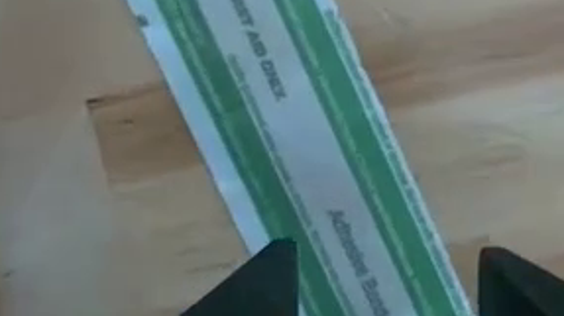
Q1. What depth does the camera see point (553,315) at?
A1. 7.6 centimeters.

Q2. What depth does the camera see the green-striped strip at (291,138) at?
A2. 12.2 centimeters.

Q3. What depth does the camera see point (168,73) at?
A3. 12.3 centimeters.

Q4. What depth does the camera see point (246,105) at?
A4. 12.2 centimeters.

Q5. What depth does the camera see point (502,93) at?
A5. 11.6 centimeters.

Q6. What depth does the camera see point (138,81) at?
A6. 12.4 centimeters.

